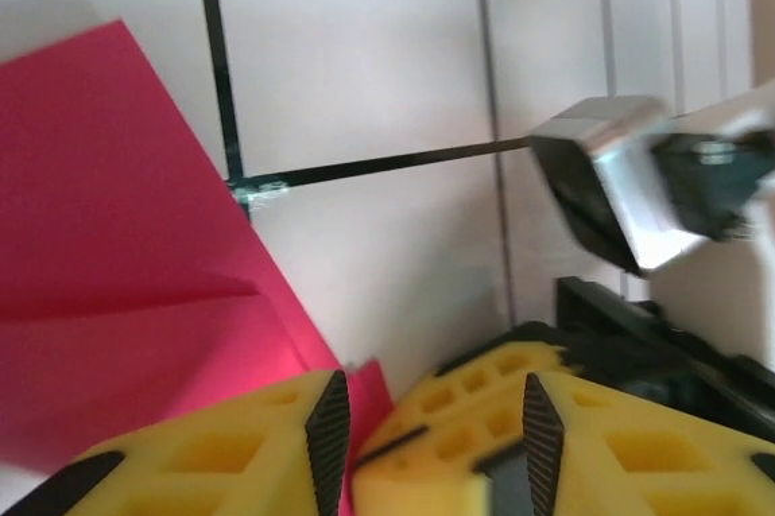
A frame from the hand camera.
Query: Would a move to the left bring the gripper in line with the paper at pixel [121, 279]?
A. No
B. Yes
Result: B.
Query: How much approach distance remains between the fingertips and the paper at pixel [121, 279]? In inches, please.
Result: 0.6 inches.
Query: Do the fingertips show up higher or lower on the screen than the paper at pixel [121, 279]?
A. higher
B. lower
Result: B.
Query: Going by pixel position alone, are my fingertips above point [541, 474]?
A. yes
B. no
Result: A.
